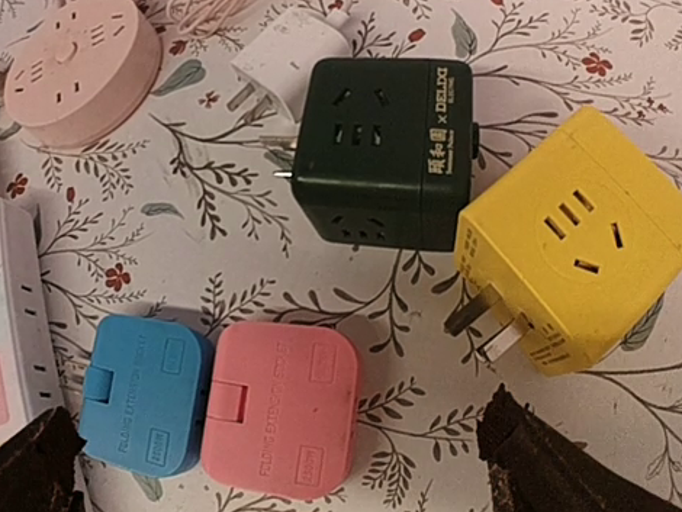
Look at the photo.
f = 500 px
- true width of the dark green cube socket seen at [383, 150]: 5.7 cm
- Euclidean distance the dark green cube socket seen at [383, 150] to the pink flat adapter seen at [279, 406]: 9.7 cm
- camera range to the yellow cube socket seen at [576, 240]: 11.8 cm
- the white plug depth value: 21.5 cm
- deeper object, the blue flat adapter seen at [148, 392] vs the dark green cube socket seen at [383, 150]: The blue flat adapter
